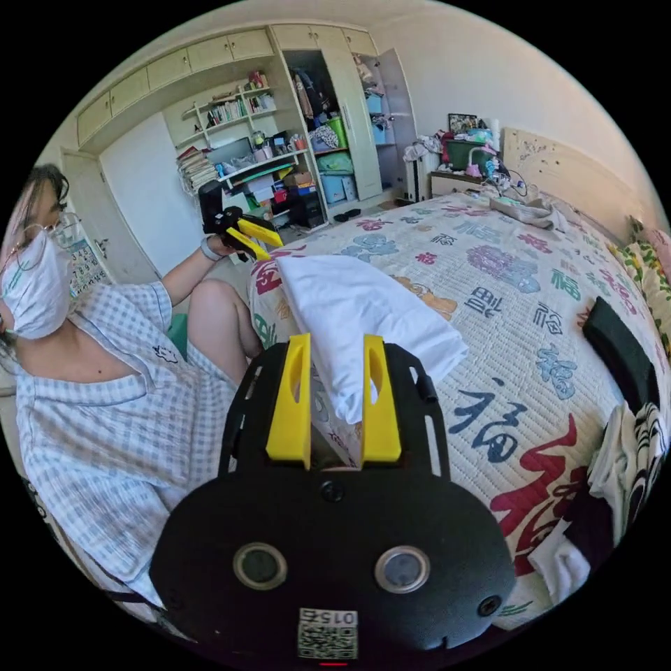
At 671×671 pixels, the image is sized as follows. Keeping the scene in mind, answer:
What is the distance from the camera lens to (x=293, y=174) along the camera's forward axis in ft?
5.522

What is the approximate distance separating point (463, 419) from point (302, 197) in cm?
228.0

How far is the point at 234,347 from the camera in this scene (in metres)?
0.558

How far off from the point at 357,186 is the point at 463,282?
2345 millimetres

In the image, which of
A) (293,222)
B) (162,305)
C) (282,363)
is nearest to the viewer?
(282,363)

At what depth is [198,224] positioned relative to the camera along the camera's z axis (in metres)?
1.650

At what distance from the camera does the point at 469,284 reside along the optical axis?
328mm

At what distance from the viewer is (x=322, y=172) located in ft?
5.637

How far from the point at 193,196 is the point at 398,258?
2.159m

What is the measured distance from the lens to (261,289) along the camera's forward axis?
46.1 centimetres

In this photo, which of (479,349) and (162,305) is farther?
(162,305)

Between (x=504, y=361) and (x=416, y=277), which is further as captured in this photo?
(x=416, y=277)

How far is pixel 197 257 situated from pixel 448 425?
629mm

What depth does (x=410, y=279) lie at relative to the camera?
0.374m

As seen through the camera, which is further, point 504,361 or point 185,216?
point 185,216

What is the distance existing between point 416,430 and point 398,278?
37.0 cm

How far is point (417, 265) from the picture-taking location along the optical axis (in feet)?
1.310

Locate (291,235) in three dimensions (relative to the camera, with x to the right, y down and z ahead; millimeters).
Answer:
(-515, -1188, 1993)

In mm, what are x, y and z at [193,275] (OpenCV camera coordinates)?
(-388, -180, 431)

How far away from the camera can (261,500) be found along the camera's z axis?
41 mm

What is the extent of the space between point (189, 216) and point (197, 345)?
213.2cm

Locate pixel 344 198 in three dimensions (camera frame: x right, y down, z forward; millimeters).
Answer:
(92, -1797, 2100)

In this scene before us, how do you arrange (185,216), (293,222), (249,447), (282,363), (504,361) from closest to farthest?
(249,447) < (282,363) < (504,361) < (185,216) < (293,222)
